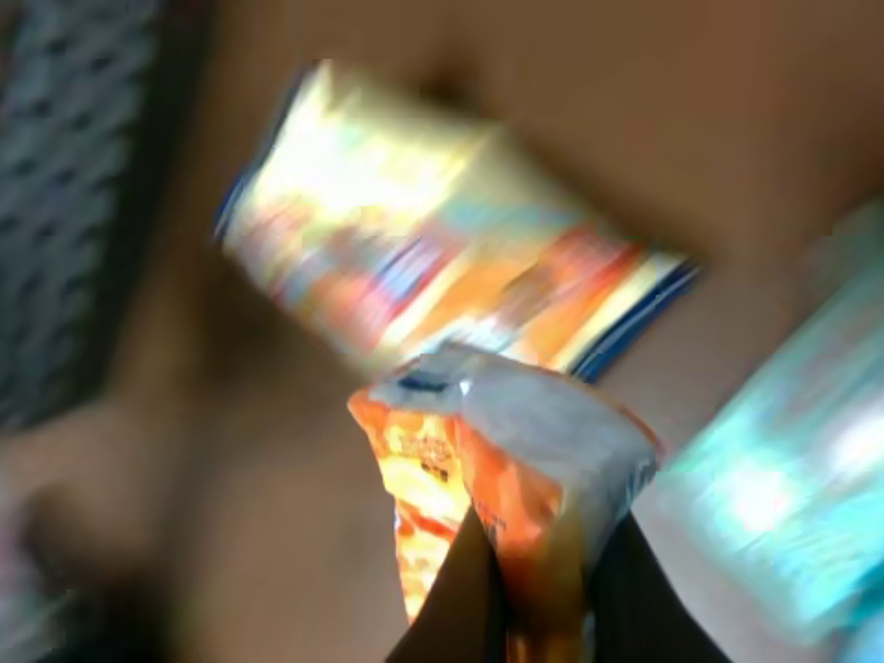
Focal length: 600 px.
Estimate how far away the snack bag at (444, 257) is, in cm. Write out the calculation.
True size ≈ 18.0 cm
Edge pixels: (276, 133), (600, 371)
Apparent size = √((600 − 276)² + (371 − 133)²) = 402 px
Depth = focal length × true size ÷ apparent size = 600 × 18.0 ÷ 402 = 26.9 cm
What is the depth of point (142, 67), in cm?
37.9
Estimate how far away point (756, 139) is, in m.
0.232
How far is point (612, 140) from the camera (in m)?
0.262
